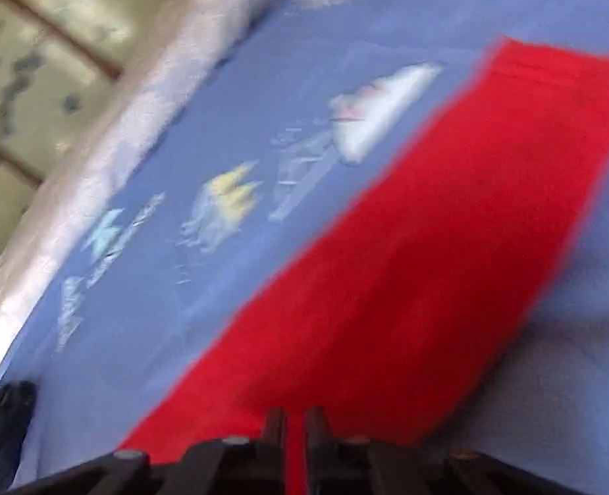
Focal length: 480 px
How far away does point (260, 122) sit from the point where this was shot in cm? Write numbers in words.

Forty-nine centimetres.

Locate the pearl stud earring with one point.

Not in this picture.

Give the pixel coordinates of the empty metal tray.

Not in view.

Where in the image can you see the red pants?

(434, 249)

